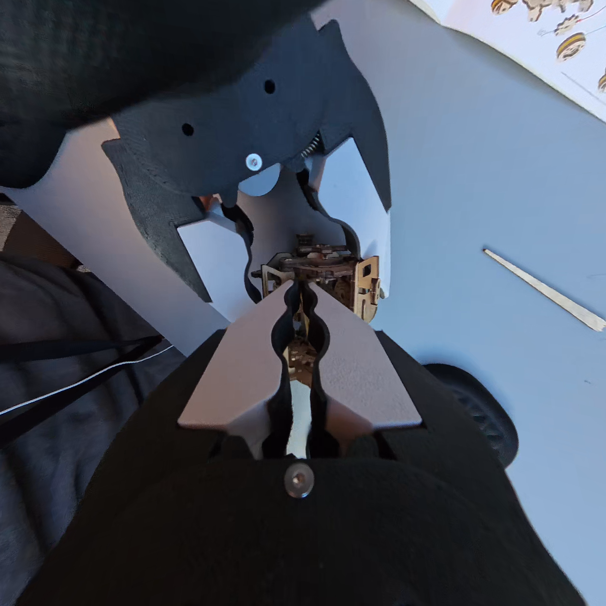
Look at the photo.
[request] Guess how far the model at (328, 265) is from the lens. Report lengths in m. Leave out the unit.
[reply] 0.145
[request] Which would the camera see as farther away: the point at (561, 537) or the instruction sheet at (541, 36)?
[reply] point at (561, 537)
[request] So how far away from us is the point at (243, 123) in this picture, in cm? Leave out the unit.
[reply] 8.8
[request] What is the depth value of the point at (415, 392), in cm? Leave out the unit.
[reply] 7.2
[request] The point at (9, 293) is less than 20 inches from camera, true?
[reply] Yes.
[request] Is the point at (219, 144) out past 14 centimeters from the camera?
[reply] No.
